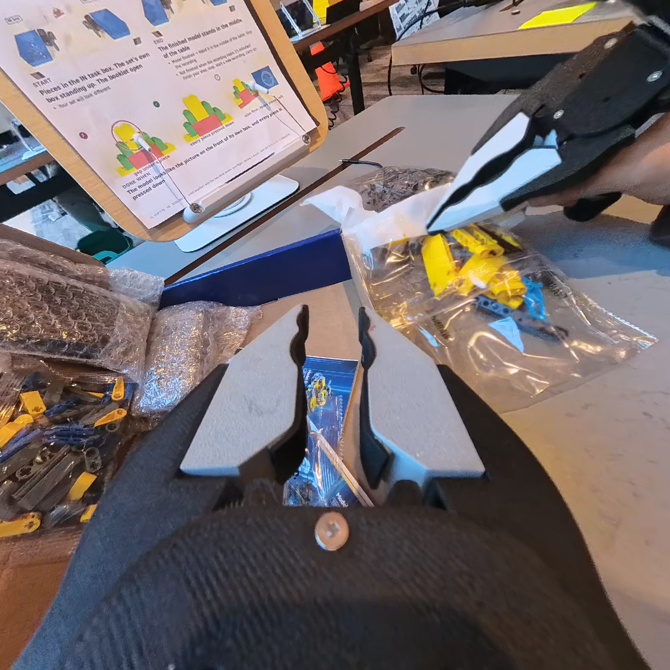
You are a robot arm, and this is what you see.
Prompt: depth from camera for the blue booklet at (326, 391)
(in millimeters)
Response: 227

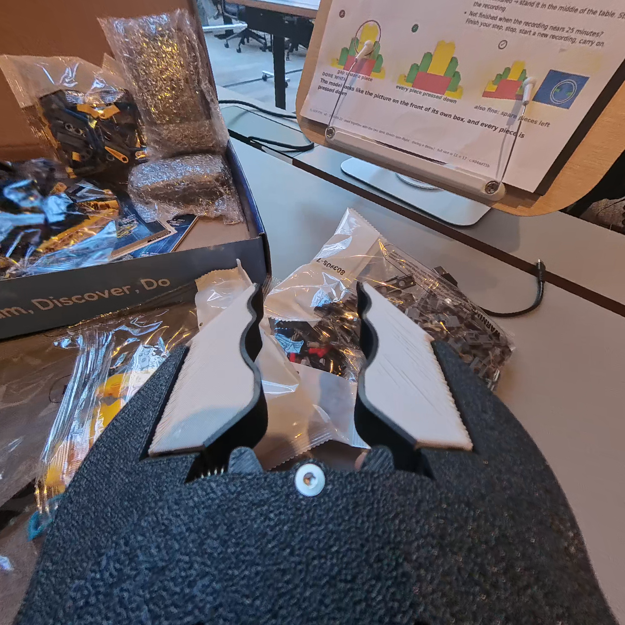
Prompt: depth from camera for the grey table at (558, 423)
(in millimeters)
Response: 198

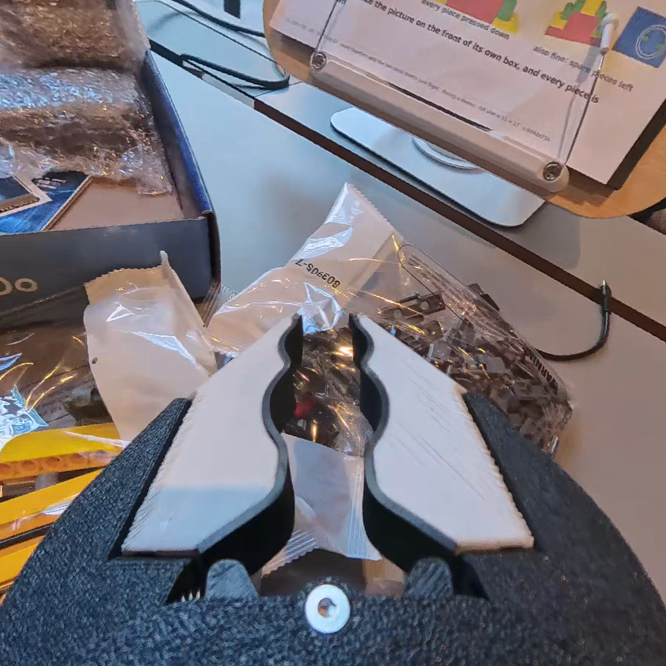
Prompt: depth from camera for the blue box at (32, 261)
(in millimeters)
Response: 178

